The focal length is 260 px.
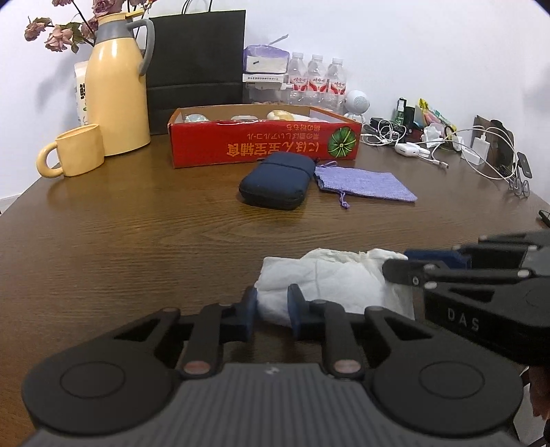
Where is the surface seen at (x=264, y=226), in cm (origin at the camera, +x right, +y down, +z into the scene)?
(-0.8, -0.2, 24.6)

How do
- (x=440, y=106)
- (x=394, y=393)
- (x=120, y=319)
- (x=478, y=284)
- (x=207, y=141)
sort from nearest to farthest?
1. (x=394, y=393)
2. (x=478, y=284)
3. (x=120, y=319)
4. (x=207, y=141)
5. (x=440, y=106)

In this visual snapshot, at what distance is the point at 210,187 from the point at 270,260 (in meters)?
0.174

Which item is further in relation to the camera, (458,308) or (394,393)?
(458,308)

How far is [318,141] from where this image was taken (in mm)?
399

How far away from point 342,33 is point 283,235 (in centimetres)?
72.5

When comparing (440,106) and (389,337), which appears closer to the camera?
(389,337)

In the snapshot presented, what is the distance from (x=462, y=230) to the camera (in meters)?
0.263

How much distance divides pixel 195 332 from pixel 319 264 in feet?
0.331

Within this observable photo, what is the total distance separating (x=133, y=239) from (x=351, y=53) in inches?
30.99

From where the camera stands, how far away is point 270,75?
51.0 cm

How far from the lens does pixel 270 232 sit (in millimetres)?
236

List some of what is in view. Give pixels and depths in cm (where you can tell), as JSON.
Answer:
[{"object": "navy zip case", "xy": [277, 185], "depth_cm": 26.7}, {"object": "red cardboard tray", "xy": [264, 151]}, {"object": "lilac drawstring pouch", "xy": [366, 186], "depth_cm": 33.6}, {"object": "yellow mug", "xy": [74, 155], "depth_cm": 32.8}, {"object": "black paper bag", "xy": [197, 65], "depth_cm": 50.5}, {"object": "yellow thermos jug", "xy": [115, 86], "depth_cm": 35.6}]

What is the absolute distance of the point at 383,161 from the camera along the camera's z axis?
46.2cm

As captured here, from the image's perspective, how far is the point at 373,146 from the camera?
21.62 inches

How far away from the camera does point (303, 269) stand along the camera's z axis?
0.159 metres

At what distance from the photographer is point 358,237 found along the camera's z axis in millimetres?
239

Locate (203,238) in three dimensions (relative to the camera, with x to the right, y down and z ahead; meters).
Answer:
(-0.063, 0.009, 0.224)
